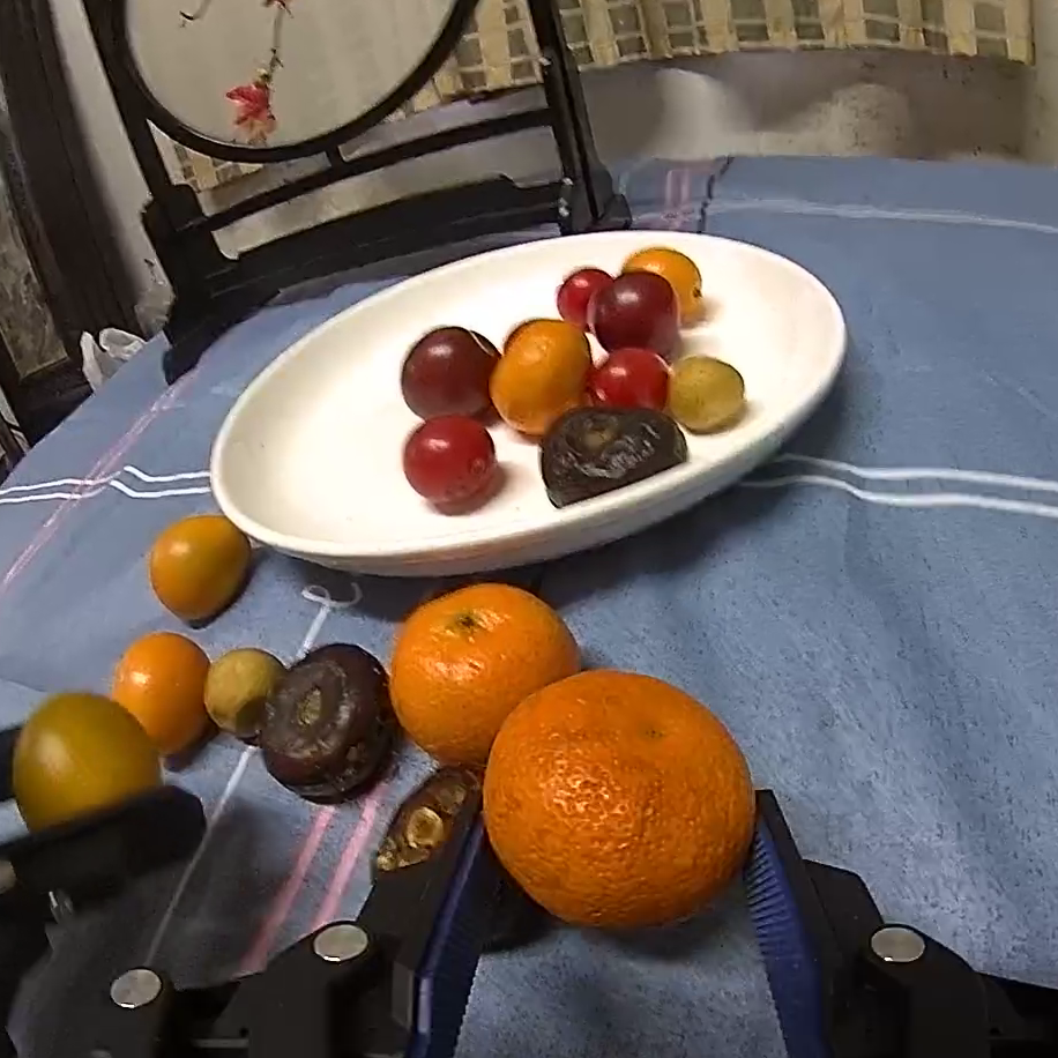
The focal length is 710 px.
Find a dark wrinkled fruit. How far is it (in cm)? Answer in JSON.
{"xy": [595, 449], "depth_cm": 20.3}
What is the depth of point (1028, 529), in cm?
18.8
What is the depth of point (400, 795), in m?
0.170
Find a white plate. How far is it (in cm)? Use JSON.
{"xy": [306, 449], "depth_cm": 28.1}
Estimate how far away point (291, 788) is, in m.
0.165
